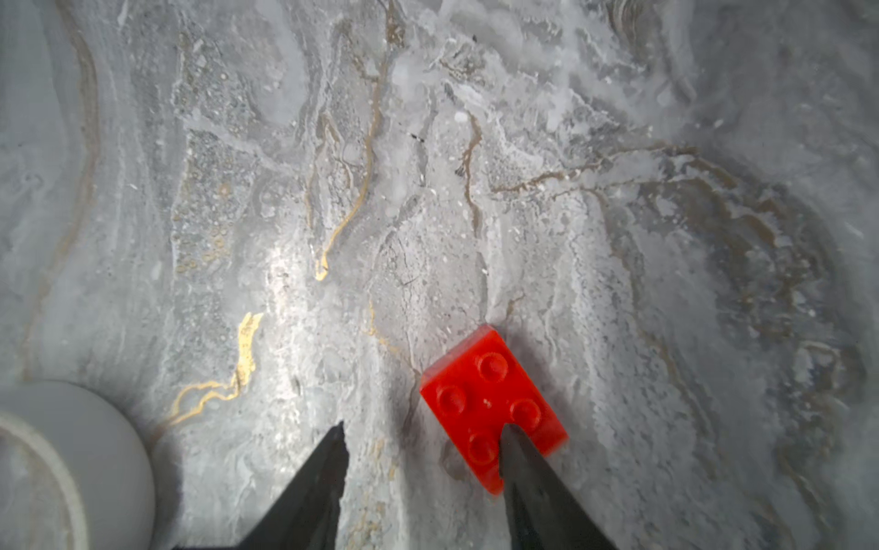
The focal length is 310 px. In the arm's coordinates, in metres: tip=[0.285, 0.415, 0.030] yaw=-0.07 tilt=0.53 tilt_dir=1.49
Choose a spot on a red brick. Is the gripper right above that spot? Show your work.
Red brick: pixel (490, 404)
Spot straight below the gripper: (428, 416)
Gap right in the image ≈ 0.020 m
Gap up in the image ≈ 0.009 m
Image right, in the arm's axes = (cos(yaw), sin(yaw)) = (cos(-0.07), sin(-0.07)) = (0.998, -0.070)
Image up, in the arm's axes = (-sin(yaw), cos(yaw)) = (0.070, 0.998)
Move = gap right × image right + gap up × image up = 0.020 × (0.998, -0.070) + 0.009 × (0.070, 0.998) = (0.021, 0.008) m
Target = tip + move = (0.285, 0.415) + (0.021, 0.008) = (0.306, 0.423) m
Distance to move = √(0.021² + 0.008²) = 0.022 m
Lined up (within 0.02 m)? 0.022 ≥ 0.02, so no
